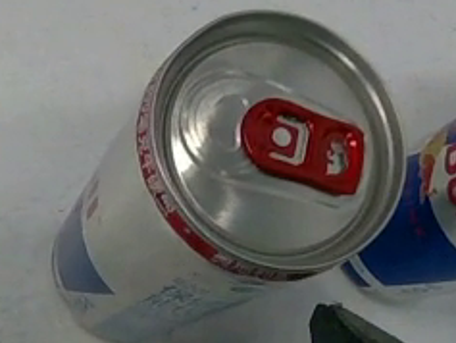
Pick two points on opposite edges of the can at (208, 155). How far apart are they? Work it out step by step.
True size ≈ 4.6 cm
Opposite edges: (170, 59), (262, 292)
Apparent size = √((262 − 170)² + (292 − 59)²) = 251 px
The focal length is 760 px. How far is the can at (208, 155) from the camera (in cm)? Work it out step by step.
Depth = focal length × true size / apparent size = 760 × 4.6 / 251 = 13.9 cm
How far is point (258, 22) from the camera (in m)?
0.143
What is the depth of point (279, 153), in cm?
13.7
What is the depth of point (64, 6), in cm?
28.0
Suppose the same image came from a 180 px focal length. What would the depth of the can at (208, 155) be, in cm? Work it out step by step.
Depth = focal length × true size / apparent size = 180 × 4.6 / 251 = 3.3 cm
